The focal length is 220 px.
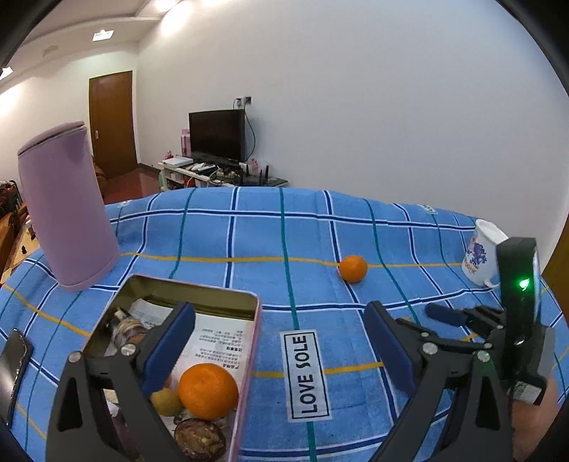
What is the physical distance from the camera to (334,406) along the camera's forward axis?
0.145 meters

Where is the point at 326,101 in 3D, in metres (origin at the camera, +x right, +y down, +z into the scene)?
(0.306, -0.904, 1.154)

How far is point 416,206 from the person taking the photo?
37.3cm

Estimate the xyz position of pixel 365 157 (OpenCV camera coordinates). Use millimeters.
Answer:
(533, -522, 1179)

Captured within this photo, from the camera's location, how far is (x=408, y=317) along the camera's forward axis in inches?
8.89

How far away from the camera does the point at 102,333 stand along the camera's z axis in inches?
5.66

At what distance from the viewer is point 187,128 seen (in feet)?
6.832

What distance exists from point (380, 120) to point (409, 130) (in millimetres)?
183

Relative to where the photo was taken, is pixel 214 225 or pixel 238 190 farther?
pixel 238 190

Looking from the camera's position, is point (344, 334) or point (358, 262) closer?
point (344, 334)

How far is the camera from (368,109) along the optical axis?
3.363ft

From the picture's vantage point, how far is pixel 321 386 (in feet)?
0.531

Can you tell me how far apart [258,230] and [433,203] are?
3.877 feet

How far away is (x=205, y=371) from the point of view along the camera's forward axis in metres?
0.137

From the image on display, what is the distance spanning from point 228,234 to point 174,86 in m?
2.815

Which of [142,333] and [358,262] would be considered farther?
[358,262]

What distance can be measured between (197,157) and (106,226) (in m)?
1.963
